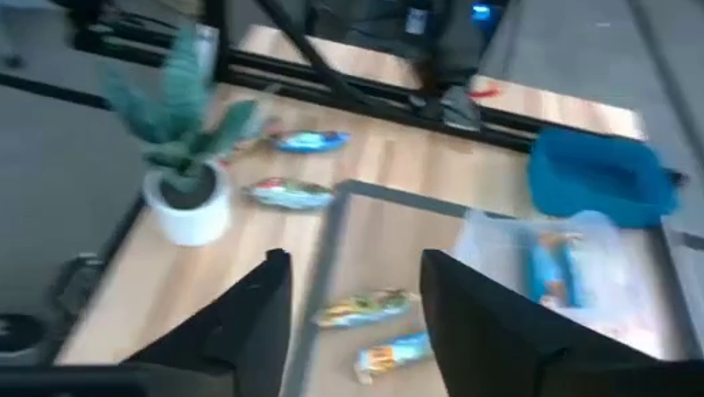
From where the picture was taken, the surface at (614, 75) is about 251 cm away.
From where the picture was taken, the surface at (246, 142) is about 68 cm away.
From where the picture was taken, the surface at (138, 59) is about 76 cm away.
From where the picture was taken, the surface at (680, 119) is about 235 cm away.
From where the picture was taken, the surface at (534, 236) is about 63 cm away.
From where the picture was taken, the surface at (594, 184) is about 74 cm away.
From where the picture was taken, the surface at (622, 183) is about 75 cm away.
